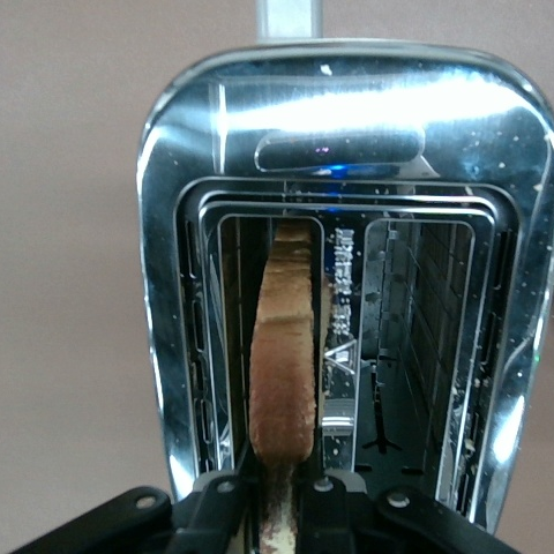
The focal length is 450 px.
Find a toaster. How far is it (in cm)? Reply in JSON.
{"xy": [418, 158], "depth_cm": 14.4}
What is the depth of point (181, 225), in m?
0.16
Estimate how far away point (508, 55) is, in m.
0.29
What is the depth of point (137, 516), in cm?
10.3
